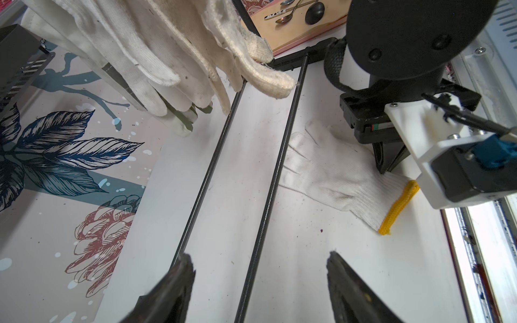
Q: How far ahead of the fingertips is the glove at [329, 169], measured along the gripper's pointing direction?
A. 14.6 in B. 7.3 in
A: B.
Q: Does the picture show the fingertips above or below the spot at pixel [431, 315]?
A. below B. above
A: B.
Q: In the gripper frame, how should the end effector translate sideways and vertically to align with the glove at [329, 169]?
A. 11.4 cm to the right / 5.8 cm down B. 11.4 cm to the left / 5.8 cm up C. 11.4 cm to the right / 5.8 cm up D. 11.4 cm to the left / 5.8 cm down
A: A.
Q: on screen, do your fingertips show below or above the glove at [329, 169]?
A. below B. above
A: A.
